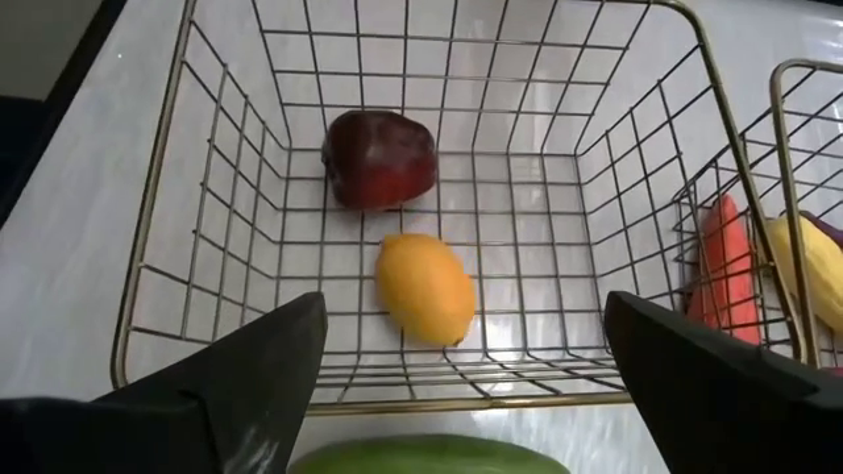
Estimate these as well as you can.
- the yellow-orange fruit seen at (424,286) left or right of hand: left
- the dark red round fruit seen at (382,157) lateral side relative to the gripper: left
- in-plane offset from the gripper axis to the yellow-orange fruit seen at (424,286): left by 0.012 m; down by 0.062 m
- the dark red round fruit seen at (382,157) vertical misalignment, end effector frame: up by 0.009 m
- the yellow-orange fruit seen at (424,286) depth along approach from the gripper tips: 0.137 m
